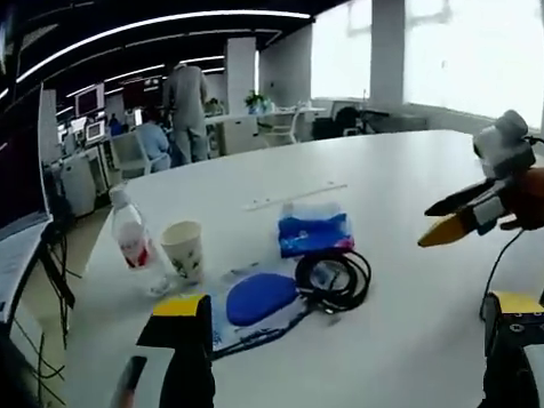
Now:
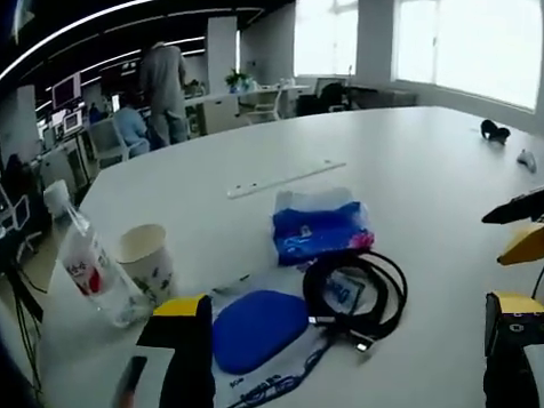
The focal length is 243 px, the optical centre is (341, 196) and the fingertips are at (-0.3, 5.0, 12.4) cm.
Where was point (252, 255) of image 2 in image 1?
[261, 249]
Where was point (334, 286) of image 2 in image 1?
[318, 272]
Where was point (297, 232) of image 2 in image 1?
[297, 234]
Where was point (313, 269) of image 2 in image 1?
[304, 261]
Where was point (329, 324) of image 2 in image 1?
[311, 294]
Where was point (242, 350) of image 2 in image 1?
[246, 311]
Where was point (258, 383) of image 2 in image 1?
[255, 331]
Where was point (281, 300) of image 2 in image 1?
[278, 279]
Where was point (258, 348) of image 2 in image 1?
[258, 309]
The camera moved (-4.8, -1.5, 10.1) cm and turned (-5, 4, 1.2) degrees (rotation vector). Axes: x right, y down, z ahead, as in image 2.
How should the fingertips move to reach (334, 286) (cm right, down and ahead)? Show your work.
Match in image 1: (318, 272)
Lens distortion: small
Corrected for the turn = (318, 272) rotated by (5, -4, -1.2) degrees = (303, 250)
Parallax in y = 250 - 286 = -36 px
Pixels from centre = 250 - 196 = 54 px
Depth = (focal length * move down - pixels from centre * move ahead) / parallax = (243 * (-1.5) - 54 * 10.1) / (-36) = (-364.5 - 545.4) / (-36) = -909.9 / (-36) = 25.3 cm
Right of the camera ≈ -0.7 cm
Down from the camera ≈ 9.9 cm
From the fingertips = (right, down, depth) - fingertips = (-0.7, 9.9, 25.3) - (-0.3, 5.0, 12.4) = (-0.4, 4.9, 12.9) cm
Would closing now pinch that exact spot? no
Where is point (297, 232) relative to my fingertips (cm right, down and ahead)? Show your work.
Match in image 1: (297, 234)
Lens distortion: small
Corrected for the turn = (297, 234) rotated by (5, -4, -1.2) degrees = (280, 214)
Parallax in y = 214 - 232 = -18 px
Pixels from centre = 214 - 196 = 18 px
Depth = (focal length * move down - pixels from centre * move ahead) / parallax = (243 * (-1.5) - 18 * 10.1) / (-18) = (-364.5 - 181.8) / (-18) = -546.3 / (-18) = 30.3 cm
Right of the camera ≈ -5.6 cm
Down from the camera ≈ 4.6 cm
From the fingertips = (right, down, depth) - fingertips = (-5.6, 4.6, 30.3) - (-0.3, 5.0, 12.4) = (-5.3, -0.4, 17.9) cm
Would closing now pinch that exact spot? no
